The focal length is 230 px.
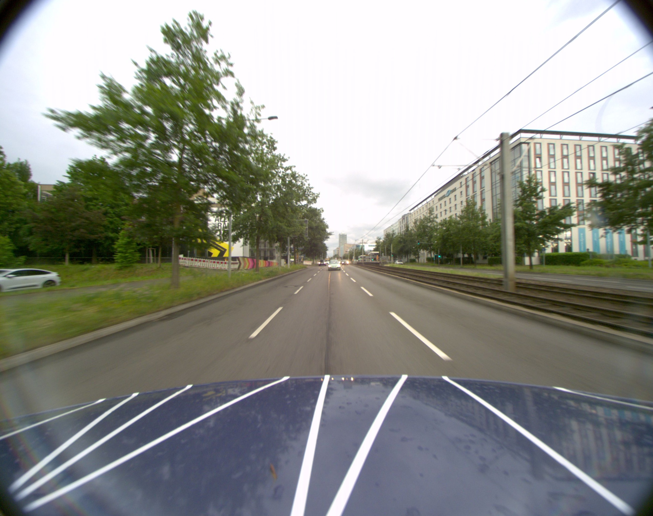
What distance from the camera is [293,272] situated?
28.7 metres

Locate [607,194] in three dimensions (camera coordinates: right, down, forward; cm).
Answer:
(2296, -537, 1880)

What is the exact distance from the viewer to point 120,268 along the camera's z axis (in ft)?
64.9

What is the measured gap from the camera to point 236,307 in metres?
8.49

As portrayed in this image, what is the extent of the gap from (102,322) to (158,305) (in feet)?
5.81

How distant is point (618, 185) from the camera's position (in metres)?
17.0

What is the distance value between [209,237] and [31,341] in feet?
18.8

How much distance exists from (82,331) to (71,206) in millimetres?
23752

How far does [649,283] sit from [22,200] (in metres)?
55.7

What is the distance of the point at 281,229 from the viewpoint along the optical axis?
1879 cm

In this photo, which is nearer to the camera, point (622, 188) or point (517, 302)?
point (517, 302)

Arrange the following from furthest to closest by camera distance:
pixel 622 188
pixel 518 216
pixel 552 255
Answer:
pixel 552 255 > pixel 518 216 > pixel 622 188

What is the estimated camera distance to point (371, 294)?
1049 cm

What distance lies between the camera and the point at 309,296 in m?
10.4

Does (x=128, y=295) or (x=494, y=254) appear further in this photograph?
(x=494, y=254)

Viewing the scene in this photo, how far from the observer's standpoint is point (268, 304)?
8781 mm

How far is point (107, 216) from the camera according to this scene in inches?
946

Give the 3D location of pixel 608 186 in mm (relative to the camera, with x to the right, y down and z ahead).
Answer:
(22310, -5924, 18263)

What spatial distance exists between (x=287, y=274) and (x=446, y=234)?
117 ft

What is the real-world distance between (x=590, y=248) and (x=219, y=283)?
64913 millimetres

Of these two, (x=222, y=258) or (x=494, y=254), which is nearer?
(x=222, y=258)

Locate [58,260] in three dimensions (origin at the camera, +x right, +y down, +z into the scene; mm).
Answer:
(-32887, -5, 27967)

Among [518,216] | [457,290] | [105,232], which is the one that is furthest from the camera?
[518,216]
